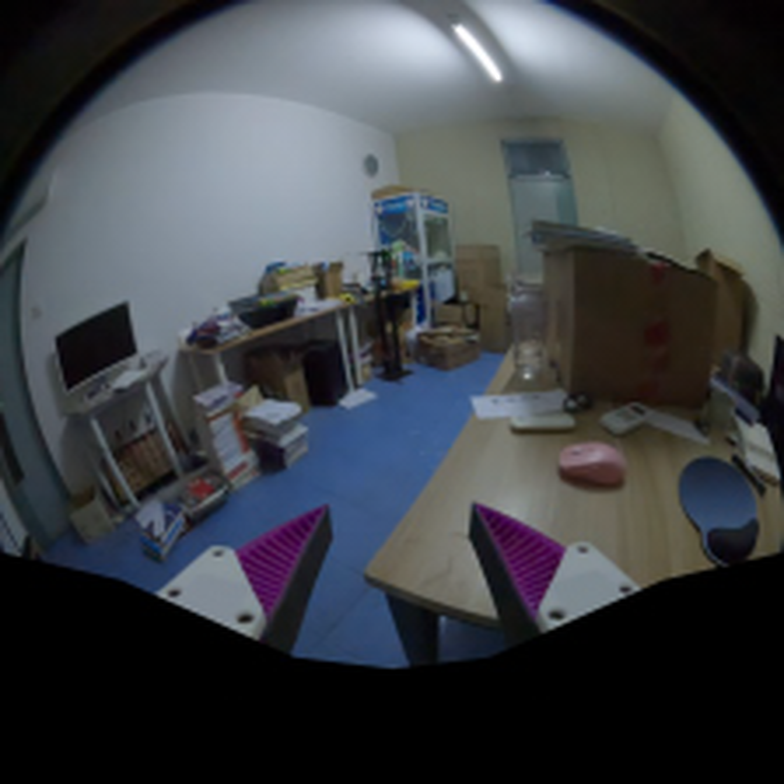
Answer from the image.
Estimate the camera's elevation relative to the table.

about 28.2 cm

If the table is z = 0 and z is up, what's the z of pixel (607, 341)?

about 13.1 cm

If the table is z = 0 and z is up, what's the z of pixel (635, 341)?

about 13.8 cm

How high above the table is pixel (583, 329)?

about 15.1 cm

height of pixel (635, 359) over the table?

about 9.9 cm

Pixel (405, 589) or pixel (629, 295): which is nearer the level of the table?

pixel (405, 589)

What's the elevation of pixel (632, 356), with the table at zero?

about 10.4 cm

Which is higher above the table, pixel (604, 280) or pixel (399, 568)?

pixel (604, 280)

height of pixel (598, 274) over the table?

about 26.4 cm

